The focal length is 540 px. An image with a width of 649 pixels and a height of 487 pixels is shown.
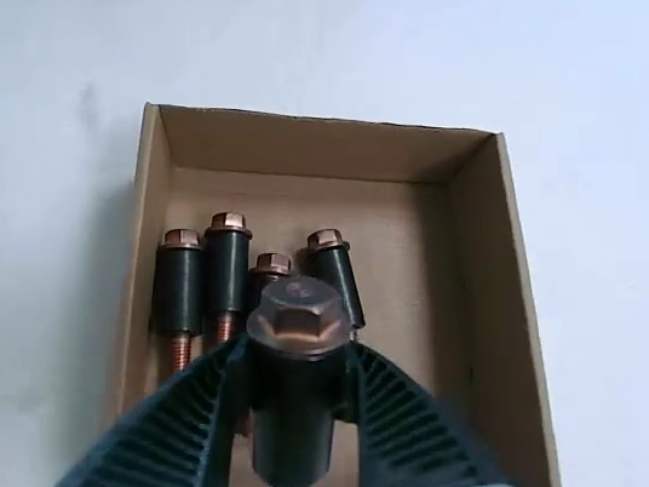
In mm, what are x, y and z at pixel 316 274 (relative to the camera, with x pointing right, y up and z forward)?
(-3, -13, 237)

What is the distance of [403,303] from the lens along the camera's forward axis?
249 millimetres

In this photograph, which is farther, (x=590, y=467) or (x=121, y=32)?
(x=121, y=32)

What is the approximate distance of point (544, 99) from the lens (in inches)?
12.27

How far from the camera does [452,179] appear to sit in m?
0.267

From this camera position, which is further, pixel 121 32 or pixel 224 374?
pixel 121 32

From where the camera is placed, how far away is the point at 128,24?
0.283m

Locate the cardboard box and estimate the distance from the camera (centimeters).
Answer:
(319, 127), 22.6 centimeters

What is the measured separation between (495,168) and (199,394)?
16.8 centimetres

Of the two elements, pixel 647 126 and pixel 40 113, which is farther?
pixel 647 126

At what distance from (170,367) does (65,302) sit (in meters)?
0.053

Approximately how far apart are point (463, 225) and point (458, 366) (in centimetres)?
6.4

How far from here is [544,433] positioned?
0.192 meters

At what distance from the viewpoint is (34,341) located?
0.220 meters

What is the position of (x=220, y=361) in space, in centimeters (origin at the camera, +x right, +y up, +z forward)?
(-2.3, -2.6, 11.9)

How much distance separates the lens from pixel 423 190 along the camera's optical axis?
271mm

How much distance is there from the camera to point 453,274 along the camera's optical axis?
258 millimetres
